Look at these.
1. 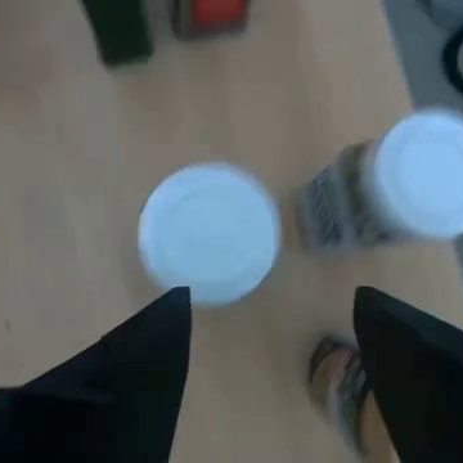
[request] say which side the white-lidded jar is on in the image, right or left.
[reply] right
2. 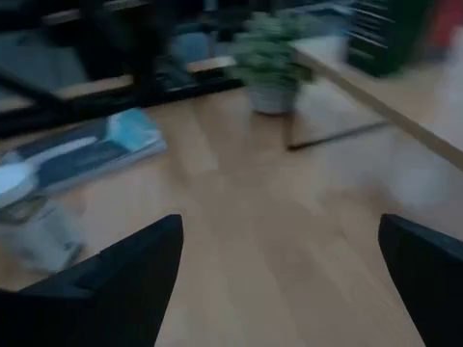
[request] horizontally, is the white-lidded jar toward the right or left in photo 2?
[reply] left
